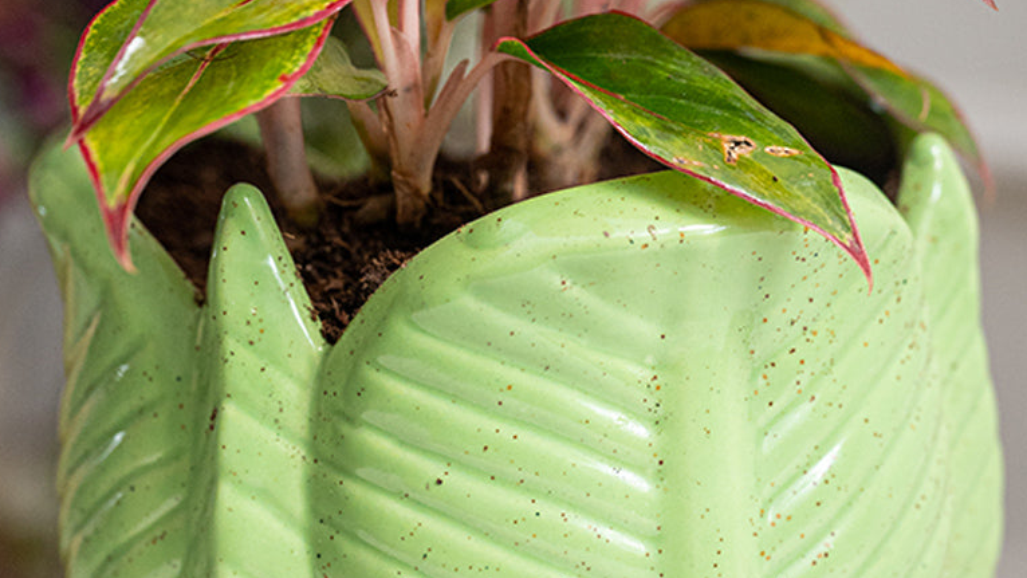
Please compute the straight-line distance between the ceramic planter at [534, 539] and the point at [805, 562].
About 4.5 centimeters apart.
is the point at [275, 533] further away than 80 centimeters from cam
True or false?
False
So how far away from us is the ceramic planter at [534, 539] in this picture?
It's 33.9 centimeters away.
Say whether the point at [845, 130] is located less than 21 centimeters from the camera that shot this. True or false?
False
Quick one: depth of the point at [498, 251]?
That's 33.3 centimeters.
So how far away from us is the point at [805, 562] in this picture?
About 35.5 centimeters from the camera.
